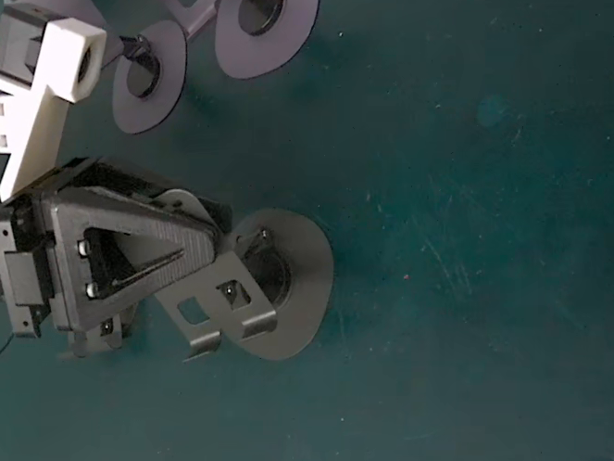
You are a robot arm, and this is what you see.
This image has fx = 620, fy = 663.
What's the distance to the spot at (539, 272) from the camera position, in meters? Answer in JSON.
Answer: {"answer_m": 0.317}
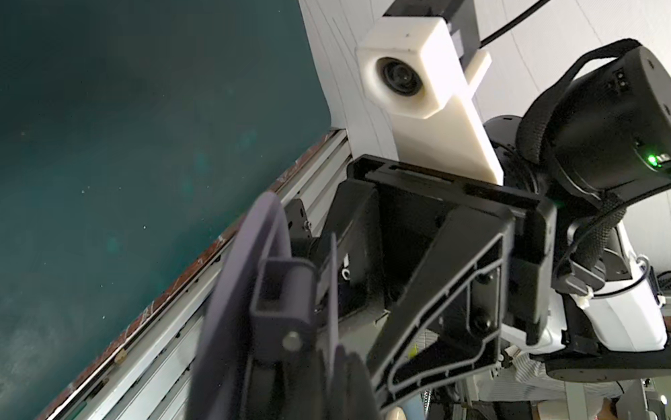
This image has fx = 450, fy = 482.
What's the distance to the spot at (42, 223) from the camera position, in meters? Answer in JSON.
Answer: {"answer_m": 0.286}
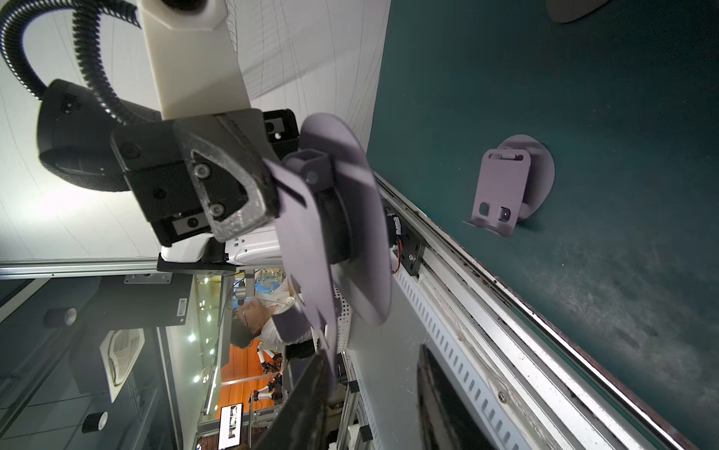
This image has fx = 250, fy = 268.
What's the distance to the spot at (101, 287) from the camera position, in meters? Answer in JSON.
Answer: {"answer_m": 0.710}
